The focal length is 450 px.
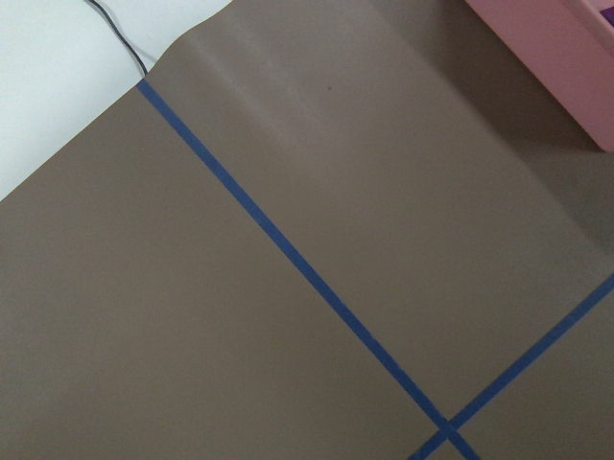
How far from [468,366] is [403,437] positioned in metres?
0.08

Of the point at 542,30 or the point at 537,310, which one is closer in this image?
the point at 542,30

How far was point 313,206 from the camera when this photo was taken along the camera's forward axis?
15.17 inches

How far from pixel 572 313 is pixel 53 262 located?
1.469 feet

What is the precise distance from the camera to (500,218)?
38.3 cm

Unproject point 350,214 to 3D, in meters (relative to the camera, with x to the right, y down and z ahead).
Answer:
(0.037, -0.016, 0.385)

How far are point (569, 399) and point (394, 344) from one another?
6.08 inches

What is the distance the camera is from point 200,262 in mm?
385

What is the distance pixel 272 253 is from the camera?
1.260 feet

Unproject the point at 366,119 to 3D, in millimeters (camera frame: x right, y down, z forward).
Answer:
(52, -99, 388)

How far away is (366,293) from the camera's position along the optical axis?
38.2cm

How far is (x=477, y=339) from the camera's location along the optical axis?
0.38 meters

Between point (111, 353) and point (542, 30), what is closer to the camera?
point (542, 30)

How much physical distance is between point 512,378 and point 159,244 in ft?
1.06

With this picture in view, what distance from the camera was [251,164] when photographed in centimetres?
38.8

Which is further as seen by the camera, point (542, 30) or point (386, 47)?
point (386, 47)

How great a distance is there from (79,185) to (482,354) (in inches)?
14.80

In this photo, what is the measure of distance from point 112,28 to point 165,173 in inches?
9.15

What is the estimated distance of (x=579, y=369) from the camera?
0.38m

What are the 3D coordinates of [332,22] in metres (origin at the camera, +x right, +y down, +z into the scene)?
(0.022, -0.185, 0.392)

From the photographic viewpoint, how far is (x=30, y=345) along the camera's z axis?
0.38 metres
